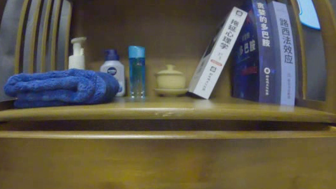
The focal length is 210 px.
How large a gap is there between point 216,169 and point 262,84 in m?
0.30

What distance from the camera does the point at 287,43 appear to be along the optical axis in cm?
35.0

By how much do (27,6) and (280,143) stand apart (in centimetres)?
49.2

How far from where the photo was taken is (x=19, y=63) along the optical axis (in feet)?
1.07

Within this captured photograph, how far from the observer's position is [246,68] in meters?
0.45

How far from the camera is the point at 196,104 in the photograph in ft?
0.94

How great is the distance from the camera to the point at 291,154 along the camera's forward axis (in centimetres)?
14.0

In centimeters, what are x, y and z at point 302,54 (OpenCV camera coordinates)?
(25.0, -10.4, 33.0)

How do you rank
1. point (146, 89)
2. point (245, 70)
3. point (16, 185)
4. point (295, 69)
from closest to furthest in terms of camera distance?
point (16, 185), point (295, 69), point (245, 70), point (146, 89)

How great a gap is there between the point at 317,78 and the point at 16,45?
0.93 meters

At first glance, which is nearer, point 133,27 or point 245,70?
point 245,70

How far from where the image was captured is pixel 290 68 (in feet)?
1.15

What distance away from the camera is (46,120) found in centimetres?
24.4

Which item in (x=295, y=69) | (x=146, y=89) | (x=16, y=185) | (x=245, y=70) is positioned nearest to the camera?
(x=16, y=185)

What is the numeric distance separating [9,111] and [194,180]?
28.8cm

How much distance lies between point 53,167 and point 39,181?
2.2 centimetres

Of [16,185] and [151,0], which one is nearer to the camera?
[16,185]

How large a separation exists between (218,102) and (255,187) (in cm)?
20.8

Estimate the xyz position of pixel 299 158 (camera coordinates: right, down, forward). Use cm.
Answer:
(11.1, 5.3, 14.0)

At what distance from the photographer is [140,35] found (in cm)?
58.3

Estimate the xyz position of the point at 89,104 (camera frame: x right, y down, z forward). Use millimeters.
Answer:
(-116, 14, 297)

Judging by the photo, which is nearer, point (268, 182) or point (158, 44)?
point (268, 182)

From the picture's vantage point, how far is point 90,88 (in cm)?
28.5
